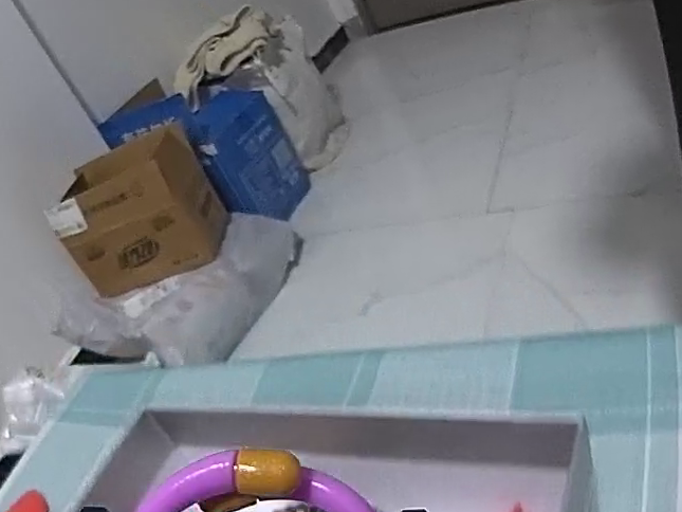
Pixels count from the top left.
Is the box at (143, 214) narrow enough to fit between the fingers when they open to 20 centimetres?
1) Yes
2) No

2

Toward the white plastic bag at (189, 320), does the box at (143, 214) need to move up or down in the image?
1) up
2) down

2

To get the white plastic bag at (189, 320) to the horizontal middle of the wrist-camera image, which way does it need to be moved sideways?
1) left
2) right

2

